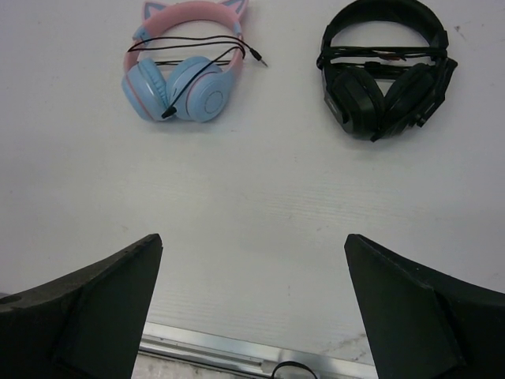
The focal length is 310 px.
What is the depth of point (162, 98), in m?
0.398
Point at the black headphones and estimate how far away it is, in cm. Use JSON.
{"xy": [367, 114], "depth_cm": 34.9}
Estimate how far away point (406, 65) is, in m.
0.409
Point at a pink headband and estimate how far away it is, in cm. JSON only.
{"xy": [162, 17], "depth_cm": 48.0}
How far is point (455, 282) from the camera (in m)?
0.087
